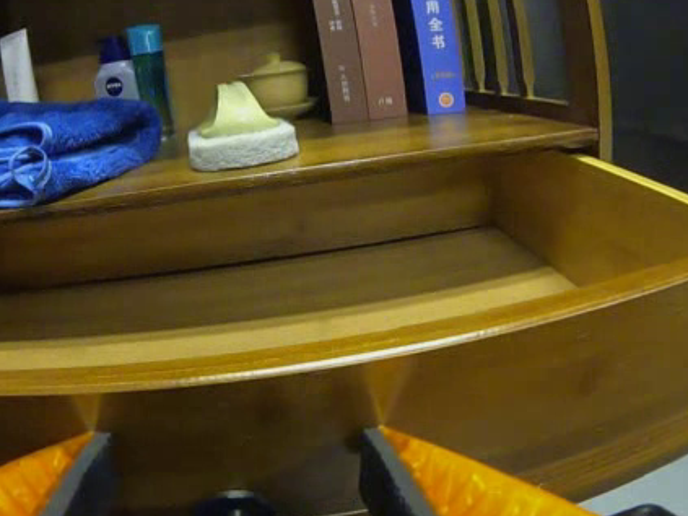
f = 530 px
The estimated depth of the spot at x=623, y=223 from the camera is 310 millimeters.
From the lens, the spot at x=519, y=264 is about 414 millimeters away.
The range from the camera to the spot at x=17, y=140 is 305 millimeters.
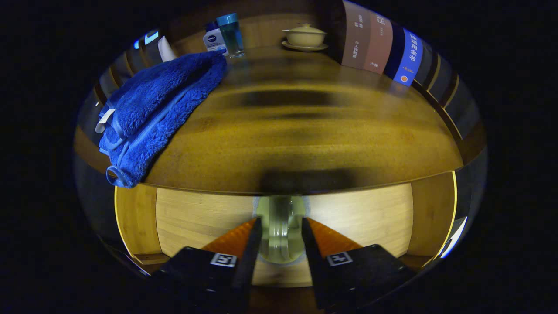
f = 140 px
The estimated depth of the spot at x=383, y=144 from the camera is 84 millimeters.
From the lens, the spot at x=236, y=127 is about 97 millimeters away.
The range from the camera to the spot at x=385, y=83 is 122 millimeters.
